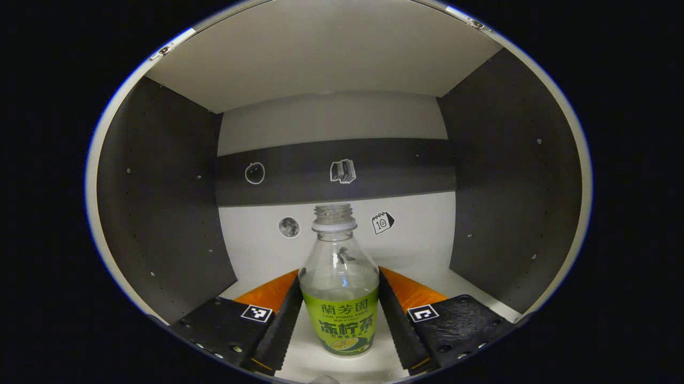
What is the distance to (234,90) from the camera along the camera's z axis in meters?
0.197

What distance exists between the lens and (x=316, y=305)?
0.098 meters

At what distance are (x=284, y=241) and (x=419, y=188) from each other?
0.870 ft

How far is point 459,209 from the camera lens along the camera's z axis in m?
0.278

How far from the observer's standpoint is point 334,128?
28.0cm

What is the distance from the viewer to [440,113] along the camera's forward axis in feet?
0.939

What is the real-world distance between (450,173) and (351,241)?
280 mm

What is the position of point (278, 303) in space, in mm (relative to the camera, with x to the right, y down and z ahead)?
(-43, 78, 82)

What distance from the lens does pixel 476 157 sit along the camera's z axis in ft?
0.698

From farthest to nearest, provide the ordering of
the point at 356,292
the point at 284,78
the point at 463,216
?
1. the point at 463,216
2. the point at 284,78
3. the point at 356,292

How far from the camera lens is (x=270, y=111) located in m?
0.270

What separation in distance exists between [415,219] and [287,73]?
14.06 inches

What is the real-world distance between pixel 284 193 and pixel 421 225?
25.5 cm

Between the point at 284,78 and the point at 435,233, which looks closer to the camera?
the point at 284,78

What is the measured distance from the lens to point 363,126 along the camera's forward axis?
28.2 centimetres

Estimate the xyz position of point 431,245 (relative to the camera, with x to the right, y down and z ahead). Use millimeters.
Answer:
(169, 113, 298)

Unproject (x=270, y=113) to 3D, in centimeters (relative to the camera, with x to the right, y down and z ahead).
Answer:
(-14.2, -17.6, 27.0)

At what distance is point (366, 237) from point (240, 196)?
242 millimetres

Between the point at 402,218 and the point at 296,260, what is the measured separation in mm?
211

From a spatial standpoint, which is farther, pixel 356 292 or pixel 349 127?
pixel 349 127

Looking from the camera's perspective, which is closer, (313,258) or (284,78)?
(313,258)

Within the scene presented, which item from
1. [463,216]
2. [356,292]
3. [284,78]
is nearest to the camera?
[356,292]

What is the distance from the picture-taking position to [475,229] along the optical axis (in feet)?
0.742
